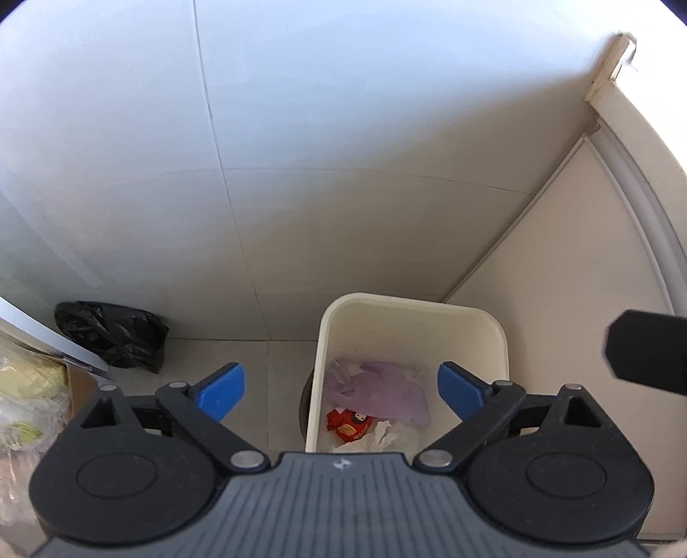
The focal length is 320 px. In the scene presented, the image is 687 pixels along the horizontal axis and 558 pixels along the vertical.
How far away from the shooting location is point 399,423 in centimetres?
46.5

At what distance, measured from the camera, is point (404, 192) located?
0.326 m

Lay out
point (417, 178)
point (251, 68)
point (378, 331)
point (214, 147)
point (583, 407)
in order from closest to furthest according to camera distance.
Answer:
point (583, 407) → point (251, 68) → point (214, 147) → point (417, 178) → point (378, 331)

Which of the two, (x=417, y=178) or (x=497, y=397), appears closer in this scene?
(x=497, y=397)

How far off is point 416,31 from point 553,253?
0.858 feet

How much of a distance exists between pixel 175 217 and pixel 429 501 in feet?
1.271

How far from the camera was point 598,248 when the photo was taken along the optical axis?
0.737 feet

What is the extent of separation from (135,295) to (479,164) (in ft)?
2.012

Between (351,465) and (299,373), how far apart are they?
2.306 feet

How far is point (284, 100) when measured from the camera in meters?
0.217

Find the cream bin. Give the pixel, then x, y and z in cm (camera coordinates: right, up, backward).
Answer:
(412, 307), at (7.9, -1.7, -37.3)

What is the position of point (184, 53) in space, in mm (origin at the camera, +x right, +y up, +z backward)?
(-120, 177, -161)

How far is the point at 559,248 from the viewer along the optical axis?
284 mm

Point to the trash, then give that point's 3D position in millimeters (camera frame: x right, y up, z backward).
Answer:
(378, 397), at (51, -166, -486)

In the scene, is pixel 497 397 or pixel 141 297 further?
pixel 141 297

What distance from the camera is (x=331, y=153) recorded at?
0.275 m

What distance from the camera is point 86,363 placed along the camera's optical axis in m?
0.543

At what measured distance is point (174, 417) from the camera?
72mm

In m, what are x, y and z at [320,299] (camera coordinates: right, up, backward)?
(-0.047, -0.011, -0.563)
